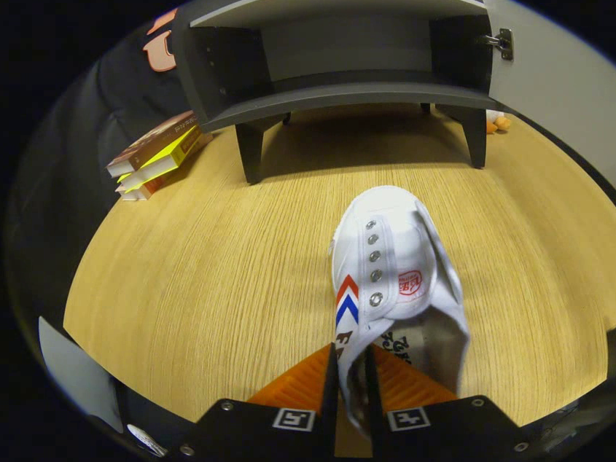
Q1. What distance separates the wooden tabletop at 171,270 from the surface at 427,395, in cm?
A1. approximately 28.9 centimeters

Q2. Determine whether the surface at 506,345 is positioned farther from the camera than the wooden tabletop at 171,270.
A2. no

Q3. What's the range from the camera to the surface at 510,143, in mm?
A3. approximately 287 millimeters

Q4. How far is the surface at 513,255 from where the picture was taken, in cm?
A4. approximately 16.1 centimeters

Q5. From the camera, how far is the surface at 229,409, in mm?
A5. approximately 63 millimeters

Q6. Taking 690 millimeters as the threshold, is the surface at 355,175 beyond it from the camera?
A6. no

